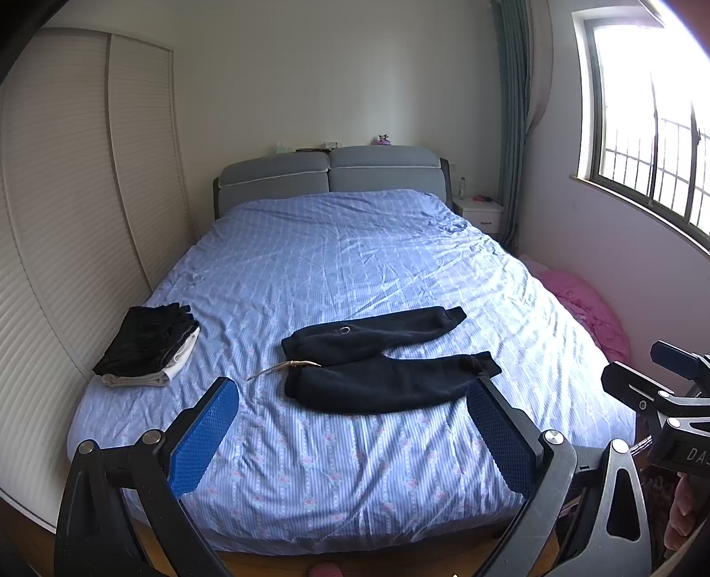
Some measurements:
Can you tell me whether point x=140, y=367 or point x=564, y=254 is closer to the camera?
It looks like point x=140, y=367 is nearer.
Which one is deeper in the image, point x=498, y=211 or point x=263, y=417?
Point x=498, y=211, it's more distant.
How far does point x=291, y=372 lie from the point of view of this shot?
Roughly 628 millimeters.
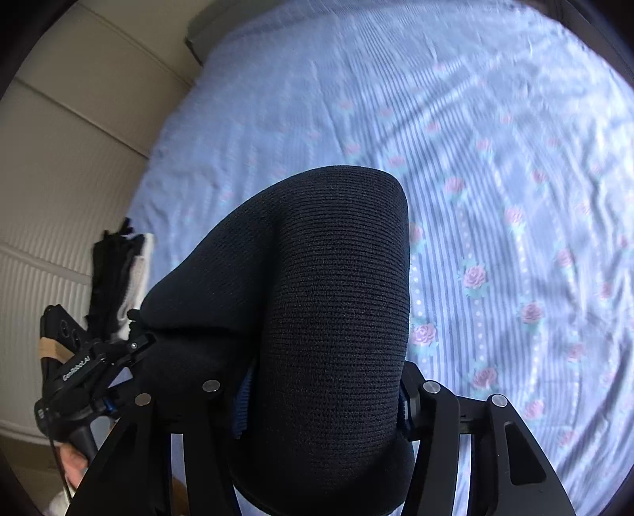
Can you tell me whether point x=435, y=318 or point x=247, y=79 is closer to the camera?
It looks like point x=435, y=318 is nearer.
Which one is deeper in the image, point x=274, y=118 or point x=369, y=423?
Point x=274, y=118, it's more distant.
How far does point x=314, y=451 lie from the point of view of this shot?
Roughly 72 millimeters.
